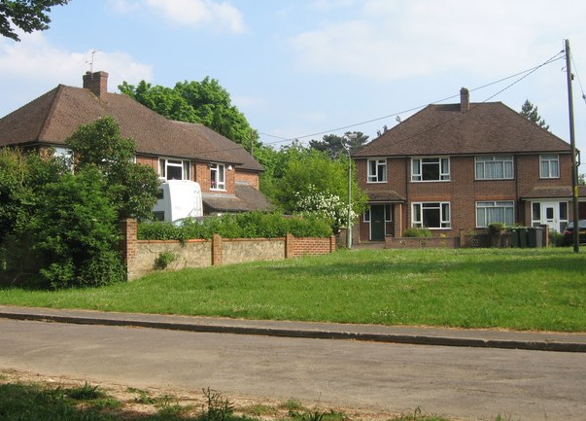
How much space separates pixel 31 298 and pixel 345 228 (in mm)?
24799

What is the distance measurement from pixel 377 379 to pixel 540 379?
2050mm

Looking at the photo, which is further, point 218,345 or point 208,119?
point 208,119

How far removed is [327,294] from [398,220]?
29.3 meters

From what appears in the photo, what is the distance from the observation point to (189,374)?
30.5ft

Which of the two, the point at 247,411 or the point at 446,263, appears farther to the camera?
the point at 446,263

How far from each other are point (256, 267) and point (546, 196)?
26423mm

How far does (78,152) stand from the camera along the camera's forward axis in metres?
28.2

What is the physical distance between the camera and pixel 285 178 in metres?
48.8

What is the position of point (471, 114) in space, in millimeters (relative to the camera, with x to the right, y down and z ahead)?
(12574, -6765, 47996)

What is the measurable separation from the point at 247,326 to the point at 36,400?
7.27 meters

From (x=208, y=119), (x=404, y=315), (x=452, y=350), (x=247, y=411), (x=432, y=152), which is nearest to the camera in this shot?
(x=247, y=411)

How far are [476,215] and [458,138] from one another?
213 inches

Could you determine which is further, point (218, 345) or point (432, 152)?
point (432, 152)

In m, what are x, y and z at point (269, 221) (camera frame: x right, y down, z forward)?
(-0.99, 0.45, 28.99)

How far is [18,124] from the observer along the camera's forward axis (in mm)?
38067

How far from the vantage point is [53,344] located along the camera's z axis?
1245 centimetres

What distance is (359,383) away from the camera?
28.0 ft

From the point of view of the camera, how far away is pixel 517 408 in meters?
7.03

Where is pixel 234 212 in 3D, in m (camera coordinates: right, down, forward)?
(-3.59, 0.12, 42.02)

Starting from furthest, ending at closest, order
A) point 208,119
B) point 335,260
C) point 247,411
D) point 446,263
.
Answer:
point 208,119
point 335,260
point 446,263
point 247,411

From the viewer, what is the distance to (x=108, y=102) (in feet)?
139

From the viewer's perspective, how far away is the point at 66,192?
22.1 meters
